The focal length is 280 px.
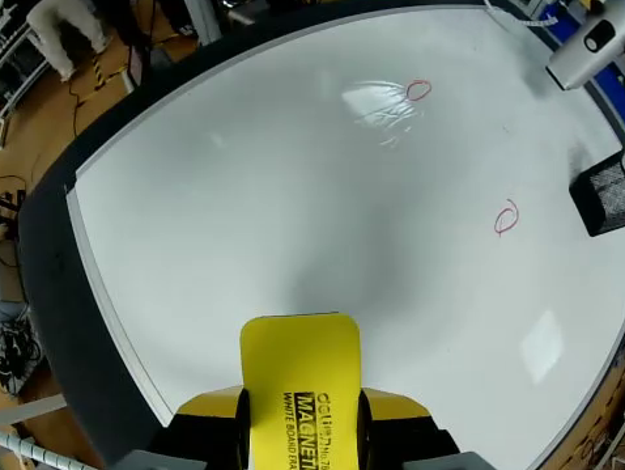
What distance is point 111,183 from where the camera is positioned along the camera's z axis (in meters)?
0.226

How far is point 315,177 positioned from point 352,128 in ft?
0.199

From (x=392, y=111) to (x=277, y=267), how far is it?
18.2cm

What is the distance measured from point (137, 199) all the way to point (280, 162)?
0.137 metres

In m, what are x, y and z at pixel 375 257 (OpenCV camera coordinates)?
(0.048, 0.016, 0.206)

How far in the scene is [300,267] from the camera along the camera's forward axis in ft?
0.669

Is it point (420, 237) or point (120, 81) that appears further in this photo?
point (120, 81)

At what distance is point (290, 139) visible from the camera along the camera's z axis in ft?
0.761

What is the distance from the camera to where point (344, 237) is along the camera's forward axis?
0.688ft

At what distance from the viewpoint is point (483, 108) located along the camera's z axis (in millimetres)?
250

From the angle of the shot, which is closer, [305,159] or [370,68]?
[305,159]

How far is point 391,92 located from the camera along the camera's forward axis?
0.249m

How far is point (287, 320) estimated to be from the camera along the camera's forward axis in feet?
0.342

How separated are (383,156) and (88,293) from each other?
0.304m

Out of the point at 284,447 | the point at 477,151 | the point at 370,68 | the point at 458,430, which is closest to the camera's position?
the point at 284,447

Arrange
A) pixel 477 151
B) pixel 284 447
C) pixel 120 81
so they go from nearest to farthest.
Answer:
pixel 284 447
pixel 477 151
pixel 120 81

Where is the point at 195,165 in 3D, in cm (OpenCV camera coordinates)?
(-10.3, -6.5, 22.7)

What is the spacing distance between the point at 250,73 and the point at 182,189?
0.478ft

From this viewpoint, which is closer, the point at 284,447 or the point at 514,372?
the point at 284,447

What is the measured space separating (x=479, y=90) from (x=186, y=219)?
0.351 metres

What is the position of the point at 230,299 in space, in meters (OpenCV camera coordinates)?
(-0.062, 0.047, 0.198)

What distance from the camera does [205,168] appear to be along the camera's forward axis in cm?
22.6

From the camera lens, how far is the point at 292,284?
0.658 feet
